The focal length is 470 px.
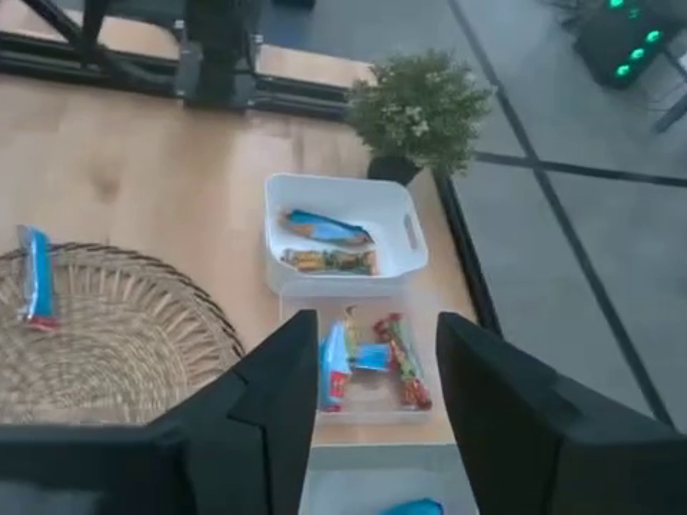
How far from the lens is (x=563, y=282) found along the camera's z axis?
6.673ft

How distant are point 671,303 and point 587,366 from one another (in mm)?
709

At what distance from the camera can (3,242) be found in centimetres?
50.7

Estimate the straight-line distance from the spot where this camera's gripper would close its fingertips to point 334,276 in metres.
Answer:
0.436

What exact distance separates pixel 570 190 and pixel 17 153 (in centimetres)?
247.9

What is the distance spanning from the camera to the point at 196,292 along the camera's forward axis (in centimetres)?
53.8

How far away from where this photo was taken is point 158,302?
520 mm

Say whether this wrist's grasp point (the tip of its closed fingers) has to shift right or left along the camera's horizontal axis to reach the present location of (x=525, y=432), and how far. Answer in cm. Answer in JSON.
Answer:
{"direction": "right", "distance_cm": 1.8}

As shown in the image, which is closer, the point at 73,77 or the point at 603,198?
the point at 73,77

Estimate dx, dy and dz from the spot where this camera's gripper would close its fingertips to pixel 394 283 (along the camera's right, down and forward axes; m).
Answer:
(0.056, 0.015, 0.476)

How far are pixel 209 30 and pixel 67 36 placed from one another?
0.633 ft

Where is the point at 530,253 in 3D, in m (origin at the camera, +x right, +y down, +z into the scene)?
(0.828, -0.016, 2.075)

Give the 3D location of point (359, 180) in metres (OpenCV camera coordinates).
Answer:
(0.021, -0.101, 0.613)

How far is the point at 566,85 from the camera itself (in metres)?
3.139

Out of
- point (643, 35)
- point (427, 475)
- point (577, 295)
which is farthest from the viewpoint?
point (643, 35)

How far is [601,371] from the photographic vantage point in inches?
71.07

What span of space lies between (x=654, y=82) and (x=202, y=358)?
3978 millimetres

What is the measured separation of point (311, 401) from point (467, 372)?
0.031 metres

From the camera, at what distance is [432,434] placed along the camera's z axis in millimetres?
530

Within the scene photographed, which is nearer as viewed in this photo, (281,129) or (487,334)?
(487,334)

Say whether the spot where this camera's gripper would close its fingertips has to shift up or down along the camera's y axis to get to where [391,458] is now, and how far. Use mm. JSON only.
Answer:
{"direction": "down", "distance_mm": 187}

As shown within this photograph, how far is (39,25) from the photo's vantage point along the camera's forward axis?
27.35 inches

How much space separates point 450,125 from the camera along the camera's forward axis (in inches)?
23.26

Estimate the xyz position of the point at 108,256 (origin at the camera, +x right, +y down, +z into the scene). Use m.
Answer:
(-0.274, -0.001, 0.528)

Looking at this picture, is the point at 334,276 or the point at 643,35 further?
the point at 643,35

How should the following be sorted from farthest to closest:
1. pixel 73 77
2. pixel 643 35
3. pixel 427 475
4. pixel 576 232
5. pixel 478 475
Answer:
pixel 643 35, pixel 576 232, pixel 73 77, pixel 427 475, pixel 478 475

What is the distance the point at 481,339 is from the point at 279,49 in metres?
0.883
